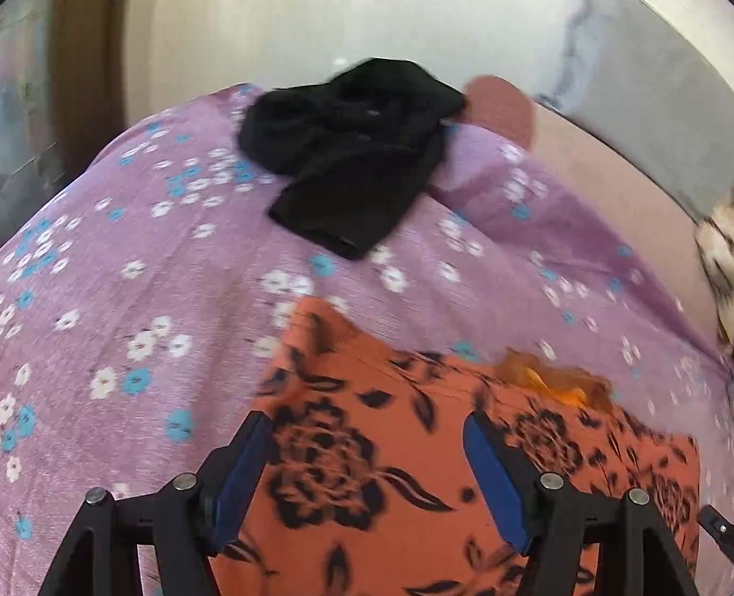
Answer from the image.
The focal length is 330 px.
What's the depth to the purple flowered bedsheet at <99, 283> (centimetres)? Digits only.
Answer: 21.6
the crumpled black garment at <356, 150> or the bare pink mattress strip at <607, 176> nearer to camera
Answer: crumpled black garment
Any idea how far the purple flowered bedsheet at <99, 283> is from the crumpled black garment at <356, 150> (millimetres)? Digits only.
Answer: 283
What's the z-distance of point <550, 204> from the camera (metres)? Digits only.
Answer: 0.383
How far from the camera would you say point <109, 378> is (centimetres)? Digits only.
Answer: 16.8
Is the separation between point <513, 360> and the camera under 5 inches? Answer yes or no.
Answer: no
